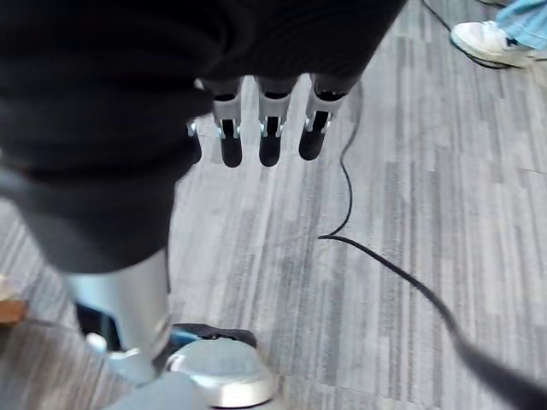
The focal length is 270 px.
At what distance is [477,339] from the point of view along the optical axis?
17.02 inches

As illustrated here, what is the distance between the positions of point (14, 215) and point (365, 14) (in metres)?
0.62

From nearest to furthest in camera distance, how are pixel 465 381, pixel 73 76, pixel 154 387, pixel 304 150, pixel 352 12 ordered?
pixel 73 76 → pixel 352 12 → pixel 304 150 → pixel 154 387 → pixel 465 381

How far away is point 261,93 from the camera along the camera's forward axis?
14.1cm

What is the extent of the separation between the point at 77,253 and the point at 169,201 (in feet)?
0.07

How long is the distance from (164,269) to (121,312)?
0.049 ft

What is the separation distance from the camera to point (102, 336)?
71 mm

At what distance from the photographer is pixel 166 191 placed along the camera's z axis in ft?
0.21

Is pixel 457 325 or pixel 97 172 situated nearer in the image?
pixel 97 172

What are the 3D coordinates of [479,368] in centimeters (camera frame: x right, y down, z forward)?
(33.6, 23.4, 42.1)

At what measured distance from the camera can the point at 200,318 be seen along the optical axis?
1.413ft

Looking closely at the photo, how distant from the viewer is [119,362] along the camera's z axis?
7.9 cm

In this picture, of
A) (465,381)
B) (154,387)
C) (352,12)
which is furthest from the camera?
(465,381)

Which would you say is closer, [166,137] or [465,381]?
[166,137]

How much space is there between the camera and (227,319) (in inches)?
17.03

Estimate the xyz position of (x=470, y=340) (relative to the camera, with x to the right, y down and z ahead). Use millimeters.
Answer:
(330, 194, 432)

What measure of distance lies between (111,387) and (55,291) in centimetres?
18.2

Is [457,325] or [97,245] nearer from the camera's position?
[97,245]

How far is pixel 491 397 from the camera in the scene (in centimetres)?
41.1

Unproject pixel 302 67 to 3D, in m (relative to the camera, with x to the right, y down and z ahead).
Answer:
(0.010, -0.042, 0.074)

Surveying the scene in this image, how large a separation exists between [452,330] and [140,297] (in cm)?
51.9

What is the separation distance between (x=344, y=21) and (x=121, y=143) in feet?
0.19

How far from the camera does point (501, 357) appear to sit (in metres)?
0.42
